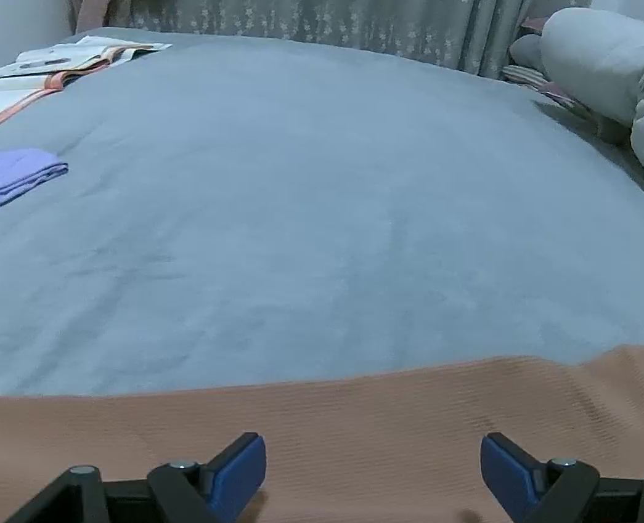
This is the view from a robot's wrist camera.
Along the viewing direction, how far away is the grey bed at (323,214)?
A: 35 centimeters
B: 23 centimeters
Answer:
A
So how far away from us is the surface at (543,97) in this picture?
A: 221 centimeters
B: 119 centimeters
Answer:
B
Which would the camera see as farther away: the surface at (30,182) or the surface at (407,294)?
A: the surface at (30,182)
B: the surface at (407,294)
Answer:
A
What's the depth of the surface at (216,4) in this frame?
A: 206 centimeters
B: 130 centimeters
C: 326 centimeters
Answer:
A
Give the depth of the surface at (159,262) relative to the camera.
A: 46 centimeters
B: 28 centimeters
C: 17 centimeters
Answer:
B
